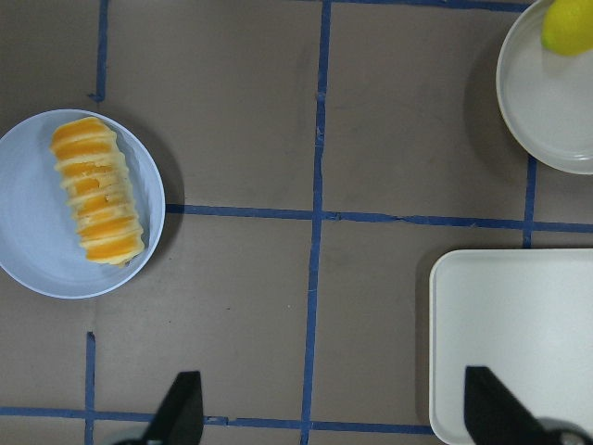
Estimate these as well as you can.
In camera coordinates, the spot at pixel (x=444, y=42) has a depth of 19 inches.
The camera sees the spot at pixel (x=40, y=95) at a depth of 19 inches.
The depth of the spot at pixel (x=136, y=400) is 19 inches.
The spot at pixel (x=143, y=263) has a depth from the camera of 18 inches.
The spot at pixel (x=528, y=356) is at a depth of 19 inches.
